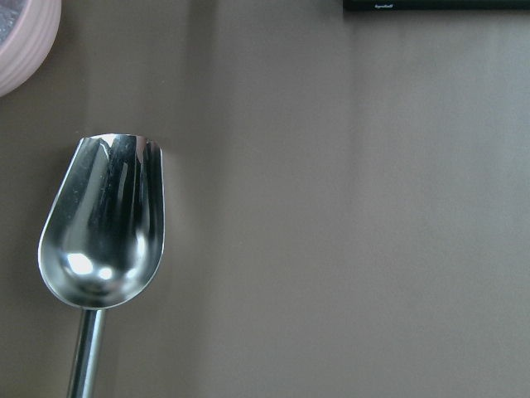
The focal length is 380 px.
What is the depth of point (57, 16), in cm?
30.0
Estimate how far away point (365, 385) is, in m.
0.34
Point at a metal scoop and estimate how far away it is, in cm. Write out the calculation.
Location: (102, 238)
Opposite edges: (40, 242), (148, 283)
Apparent span = sqrt((148 - 40)**2 + (283 - 242)**2) = 116 px
True span ~ 9.0 cm
Depth = focal length * true span / apparent span = 380 * 9.0 / 116 = 29.5 cm
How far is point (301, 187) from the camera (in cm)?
34.5
